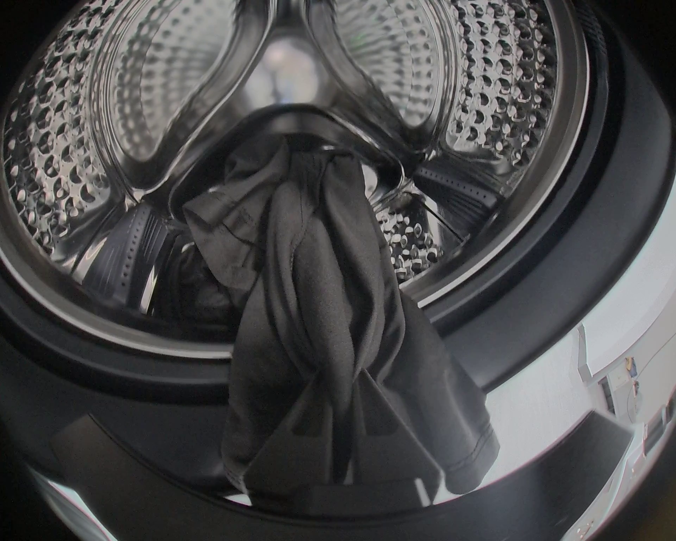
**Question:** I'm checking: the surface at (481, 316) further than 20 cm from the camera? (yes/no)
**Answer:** No

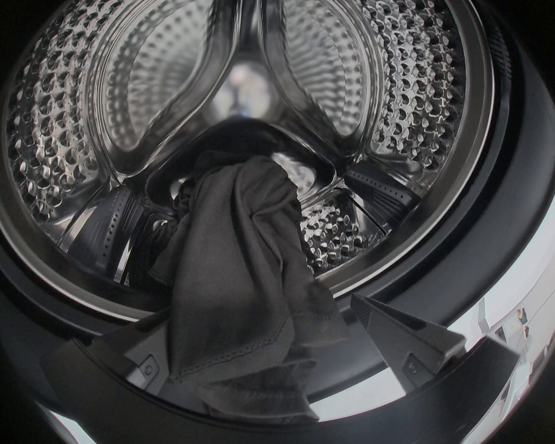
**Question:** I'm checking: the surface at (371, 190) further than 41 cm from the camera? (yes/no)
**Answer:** No

